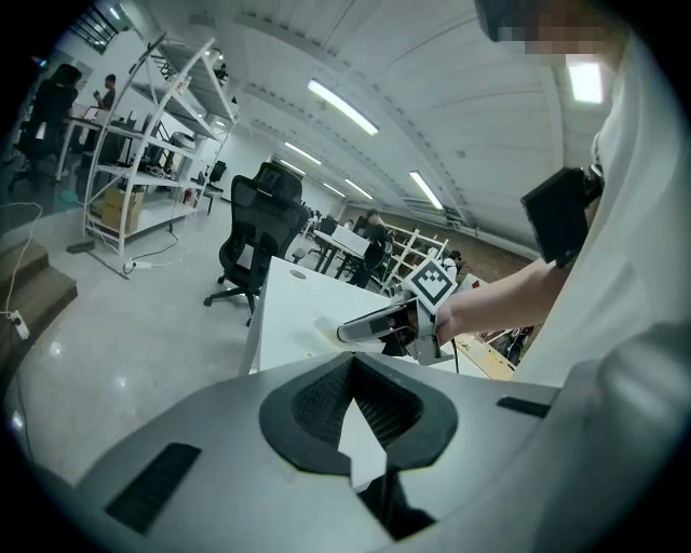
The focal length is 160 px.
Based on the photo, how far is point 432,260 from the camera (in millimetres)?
241

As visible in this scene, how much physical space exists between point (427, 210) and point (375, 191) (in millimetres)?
1892

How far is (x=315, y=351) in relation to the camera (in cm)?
25.9

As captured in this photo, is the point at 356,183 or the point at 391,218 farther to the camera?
the point at 391,218

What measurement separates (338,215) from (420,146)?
12.480 ft

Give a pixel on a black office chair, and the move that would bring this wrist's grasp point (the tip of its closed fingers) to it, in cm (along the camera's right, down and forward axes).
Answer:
(255,231), offset (-58.0, -31.4, 79.1)

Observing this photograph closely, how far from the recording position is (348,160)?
4.157 meters

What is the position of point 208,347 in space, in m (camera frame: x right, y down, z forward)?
(-0.899, 0.469, 0.805)

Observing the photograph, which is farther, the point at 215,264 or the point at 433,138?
the point at 433,138

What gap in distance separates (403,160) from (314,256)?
307.0cm

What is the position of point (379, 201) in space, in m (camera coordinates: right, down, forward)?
(1.038, -2.502, 5.281)

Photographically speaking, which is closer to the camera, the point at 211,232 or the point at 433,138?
the point at 433,138

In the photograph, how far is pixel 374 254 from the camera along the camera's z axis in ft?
7.845

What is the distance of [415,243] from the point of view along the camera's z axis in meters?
4.523

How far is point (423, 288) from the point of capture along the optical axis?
223mm

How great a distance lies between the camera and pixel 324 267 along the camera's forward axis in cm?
257.7

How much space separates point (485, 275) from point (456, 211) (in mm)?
1759

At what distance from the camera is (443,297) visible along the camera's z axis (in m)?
0.219
